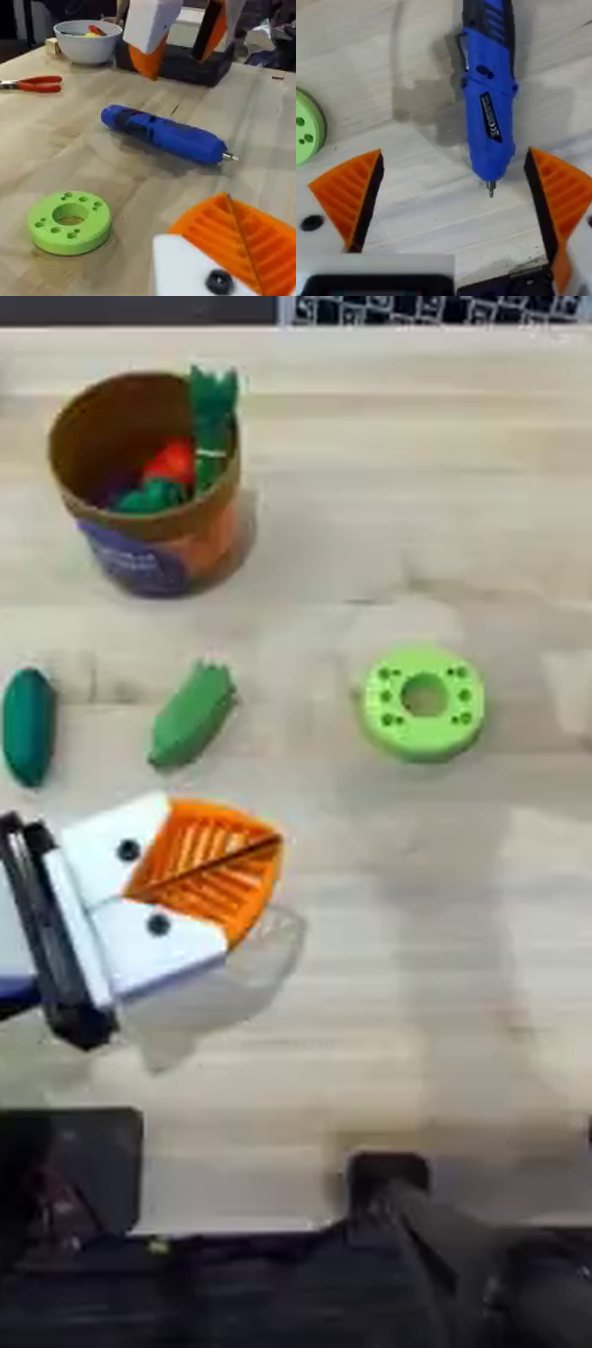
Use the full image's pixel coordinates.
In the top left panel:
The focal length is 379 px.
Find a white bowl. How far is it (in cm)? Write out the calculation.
Position in the image: (87, 40)
Edge pixels: (57, 42), (116, 42)
Apparent size = 116 - 57 = 59 px
Physical size ≈ 12.7 cm
Depth = focal length · physical size / apparent size = 379 · 12.7 / 59 = 81.6 cm
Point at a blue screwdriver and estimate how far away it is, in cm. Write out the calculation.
Position in the image: (165, 136)
Edge pixels: (101, 113), (232, 156)
Apparent size = √((232 - 101)² + (156 - 113)²) = 138 px
Physical size ≈ 21.3 cm
Depth = focal length · physical size / apparent size = 379 · 21.3 / 138 = 58.5 cm
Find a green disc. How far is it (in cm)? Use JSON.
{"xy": [68, 221], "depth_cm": 42.4}
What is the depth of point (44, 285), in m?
0.357
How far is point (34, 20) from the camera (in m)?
3.309
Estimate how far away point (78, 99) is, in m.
0.708
